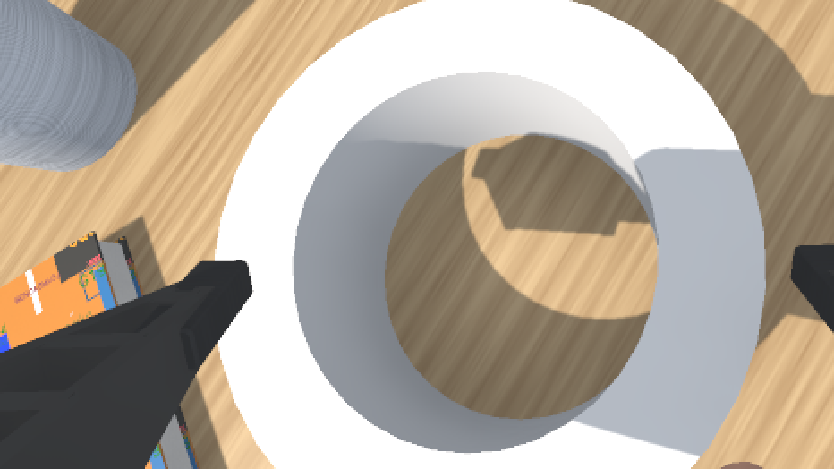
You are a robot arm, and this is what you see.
[request] my fingertips and the roll of tape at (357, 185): how far apart? Roughly is fine. Answer in a sentence.
[reply] I'd put it at 2 inches.
[request] What's the remaining forward stroke to pixel (475, 95)? Roughly is fine. Tell me briefly.
[reply] 2 inches more.
[request] I'm aiming for pixel (475, 95): left or right from here? Tell me briefly.
[reply] Looks like left.
